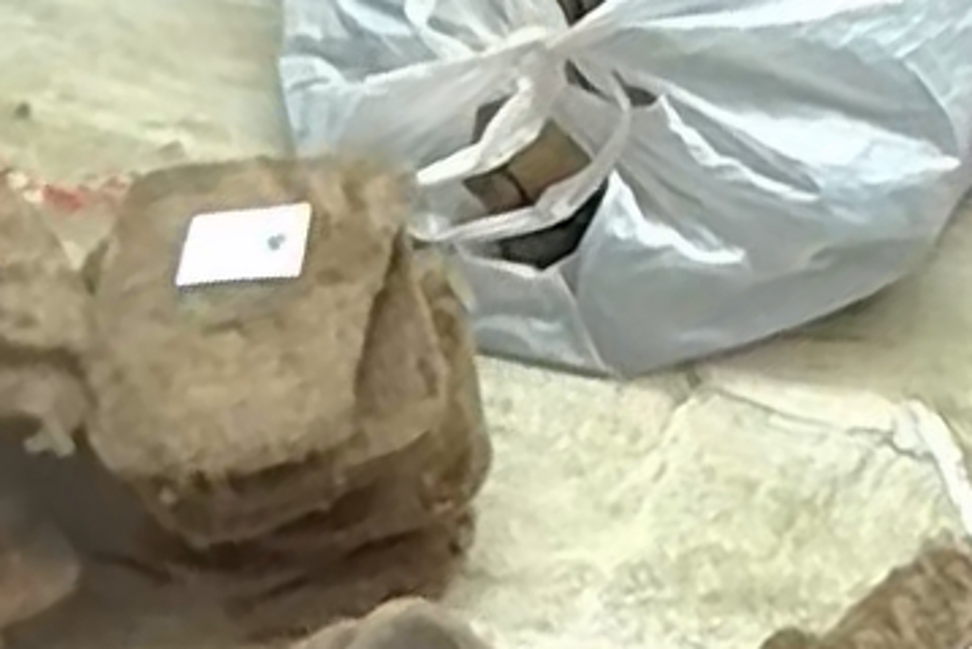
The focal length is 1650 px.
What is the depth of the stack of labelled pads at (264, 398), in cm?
54.7
